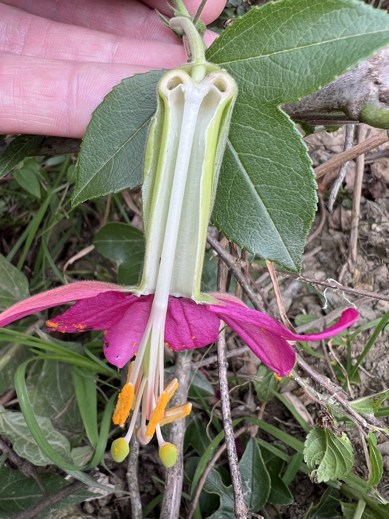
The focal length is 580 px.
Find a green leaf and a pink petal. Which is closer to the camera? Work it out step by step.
Green leaf: at (117, 138), depth ≈ 16.6 cm
Pink petal: at (270, 331), depth ≈ 13.9 cm
Depths: 13.9 < 16.6
Closer: pink petal
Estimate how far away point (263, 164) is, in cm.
16.0
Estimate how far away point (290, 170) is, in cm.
15.6
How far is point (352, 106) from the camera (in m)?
0.153
